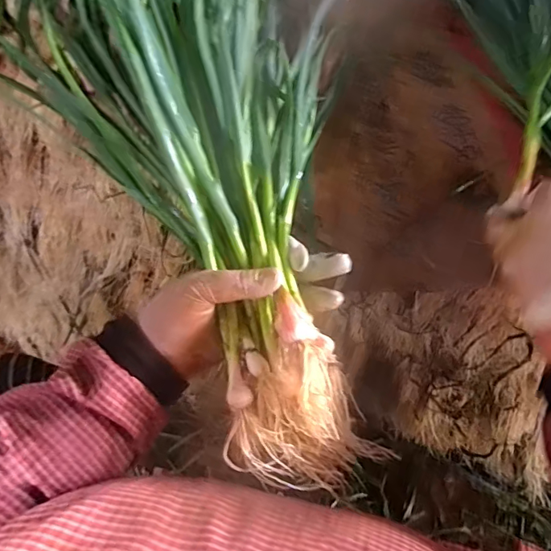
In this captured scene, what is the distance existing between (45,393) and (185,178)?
176 mm

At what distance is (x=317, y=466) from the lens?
0.341 meters

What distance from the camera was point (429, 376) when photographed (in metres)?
0.636

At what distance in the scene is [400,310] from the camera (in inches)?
23.69

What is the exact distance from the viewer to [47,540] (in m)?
0.260

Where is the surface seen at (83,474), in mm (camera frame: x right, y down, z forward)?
(-130, 135, 342)

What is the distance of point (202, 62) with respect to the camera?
40.5 cm

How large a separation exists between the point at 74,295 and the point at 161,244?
204mm

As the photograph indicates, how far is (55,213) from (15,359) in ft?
0.629

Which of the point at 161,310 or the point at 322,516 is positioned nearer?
the point at 322,516

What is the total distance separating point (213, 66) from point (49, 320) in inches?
20.40

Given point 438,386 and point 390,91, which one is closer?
point 390,91

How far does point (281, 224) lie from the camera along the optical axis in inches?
14.48

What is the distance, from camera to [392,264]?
0.519 m

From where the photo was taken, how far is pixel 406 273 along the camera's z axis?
51.4cm

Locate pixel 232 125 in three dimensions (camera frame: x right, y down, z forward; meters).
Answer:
(-0.034, -0.121, 0.393)

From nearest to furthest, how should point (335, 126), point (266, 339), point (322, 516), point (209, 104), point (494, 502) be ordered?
point (322, 516), point (266, 339), point (209, 104), point (335, 126), point (494, 502)

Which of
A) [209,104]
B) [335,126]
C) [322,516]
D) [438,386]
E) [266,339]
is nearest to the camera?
[322,516]

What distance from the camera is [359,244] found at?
529 mm

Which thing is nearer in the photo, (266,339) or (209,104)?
(266,339)

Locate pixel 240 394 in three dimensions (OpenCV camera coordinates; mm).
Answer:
(-23, 79, 330)

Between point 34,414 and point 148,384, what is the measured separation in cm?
7.6

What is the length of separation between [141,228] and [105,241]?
7.3cm
